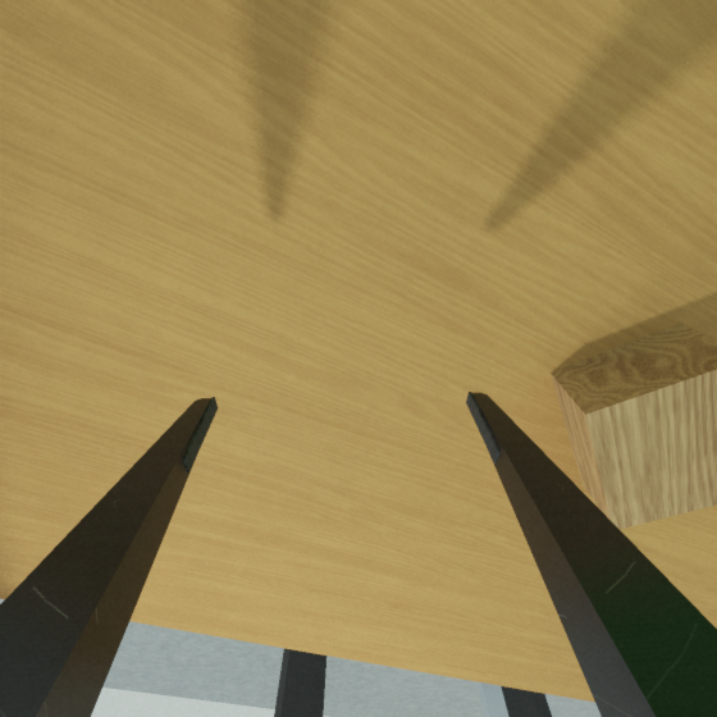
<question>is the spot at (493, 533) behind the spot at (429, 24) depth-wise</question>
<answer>yes</answer>
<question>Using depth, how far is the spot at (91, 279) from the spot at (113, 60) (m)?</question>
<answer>0.076 meters</answer>
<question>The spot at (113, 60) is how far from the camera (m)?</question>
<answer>0.100 meters</answer>
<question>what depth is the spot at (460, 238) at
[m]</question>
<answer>0.127 meters</answer>
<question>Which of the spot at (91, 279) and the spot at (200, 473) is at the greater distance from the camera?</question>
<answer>the spot at (200, 473)</answer>
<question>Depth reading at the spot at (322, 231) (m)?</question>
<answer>0.126 meters</answer>
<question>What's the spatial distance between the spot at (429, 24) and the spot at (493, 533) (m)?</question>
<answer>0.266 meters</answer>
